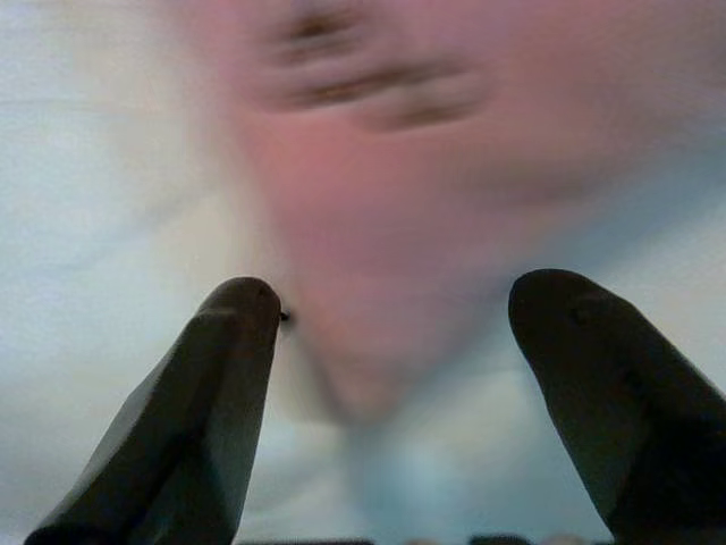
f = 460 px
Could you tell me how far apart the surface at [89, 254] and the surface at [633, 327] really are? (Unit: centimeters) They're about 17.1 cm apart.
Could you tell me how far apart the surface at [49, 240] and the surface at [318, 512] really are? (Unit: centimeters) They're about 13.8 cm apart.
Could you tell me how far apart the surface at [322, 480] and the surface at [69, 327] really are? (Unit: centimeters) They're about 10.1 cm apart.
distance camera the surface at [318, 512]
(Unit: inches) 5.3 in.
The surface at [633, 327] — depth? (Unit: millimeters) Maybe 71 mm.
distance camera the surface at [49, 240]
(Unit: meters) That's 0.171 m.
